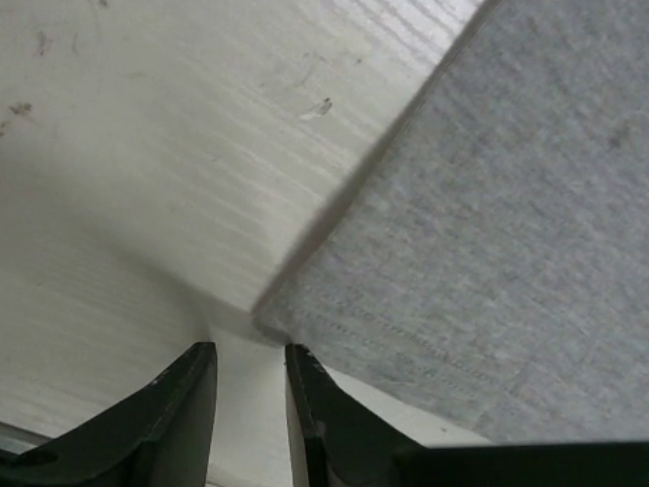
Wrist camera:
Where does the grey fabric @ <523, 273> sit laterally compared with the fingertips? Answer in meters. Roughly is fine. right by 0.08 meters
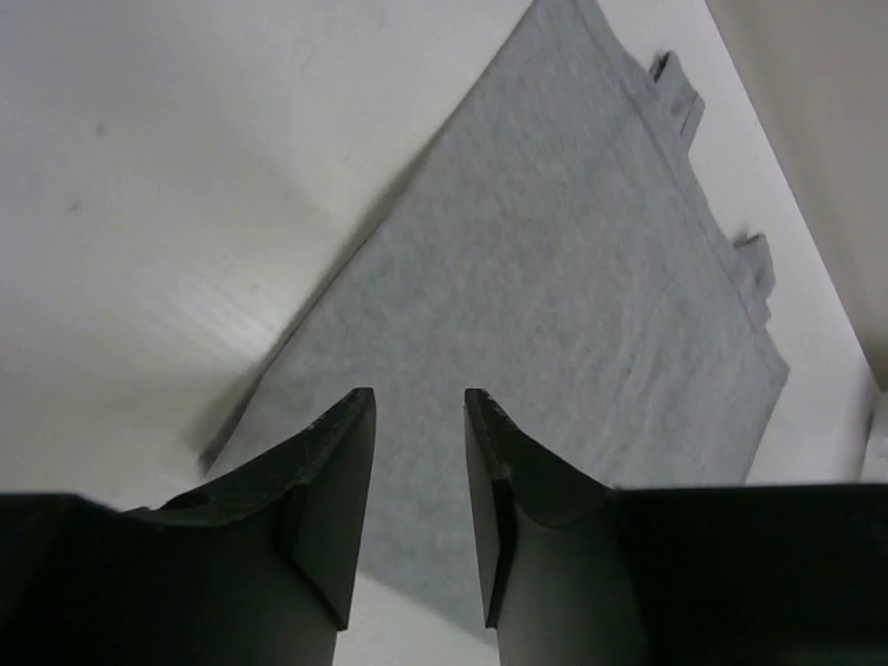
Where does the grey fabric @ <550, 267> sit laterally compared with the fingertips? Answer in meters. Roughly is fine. right by 0.07 meters
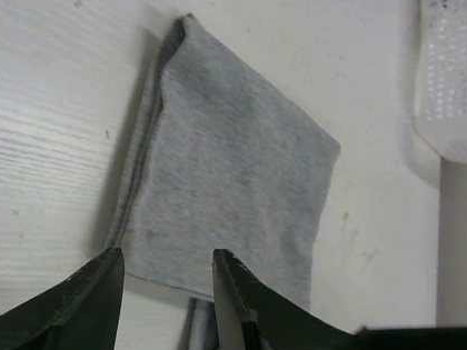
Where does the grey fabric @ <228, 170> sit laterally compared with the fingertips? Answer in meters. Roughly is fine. right by 0.04 meters
